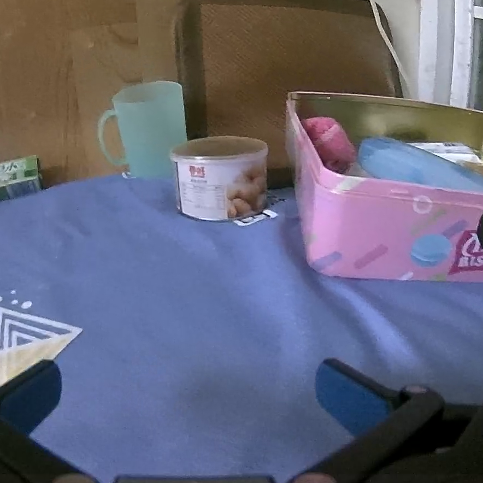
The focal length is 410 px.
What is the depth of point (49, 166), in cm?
49.7
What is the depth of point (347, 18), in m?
0.486
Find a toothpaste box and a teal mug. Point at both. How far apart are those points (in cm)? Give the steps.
Toothpaste box: at (18, 177), depth ≈ 43.6 cm
Teal mug: at (148, 111), depth ≈ 42.3 cm
Offset in the image plane ≈ 16.9 cm
Depth offset = 43.6 − 42.3 = 1.3 cm
Distance = √(offset in the image plane² + depth offset²) = √(16.9² + 1.3²) = 16.9 cm
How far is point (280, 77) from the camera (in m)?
0.506
